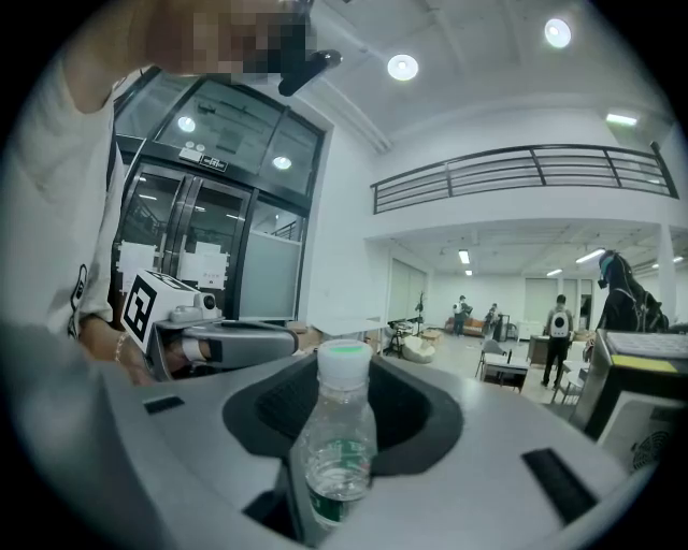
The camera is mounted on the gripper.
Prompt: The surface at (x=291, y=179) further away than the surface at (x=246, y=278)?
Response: Yep.

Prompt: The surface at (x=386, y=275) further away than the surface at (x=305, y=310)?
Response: Yep.

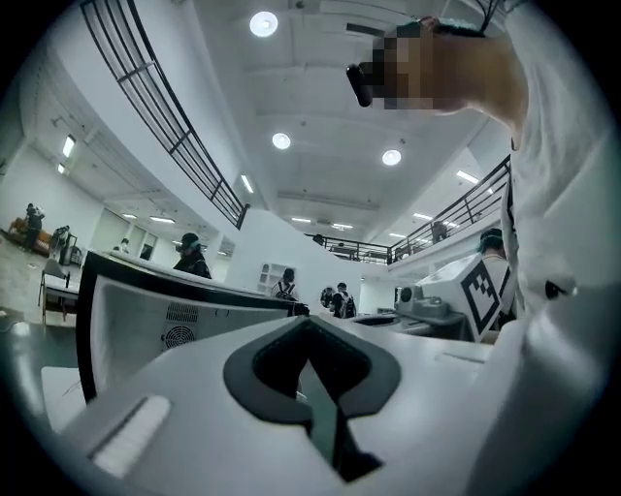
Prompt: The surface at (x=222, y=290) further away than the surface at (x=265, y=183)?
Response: Nope.

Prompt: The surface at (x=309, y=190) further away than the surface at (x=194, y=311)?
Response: Yep.

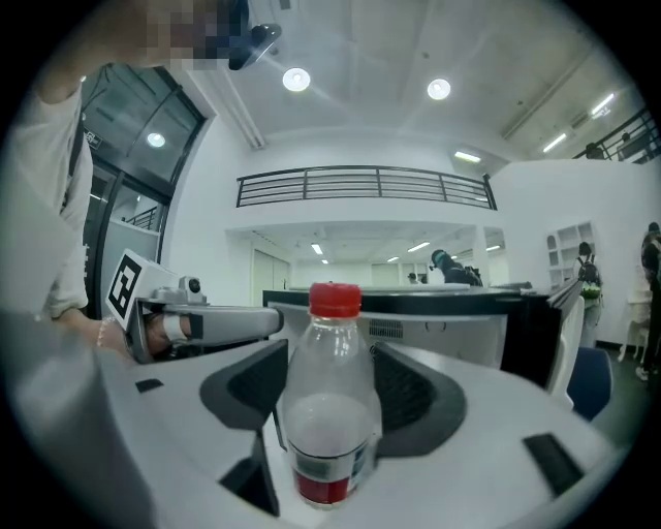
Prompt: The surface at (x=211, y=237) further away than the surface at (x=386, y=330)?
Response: Yep.

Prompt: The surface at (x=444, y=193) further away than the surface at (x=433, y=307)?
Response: Yep.

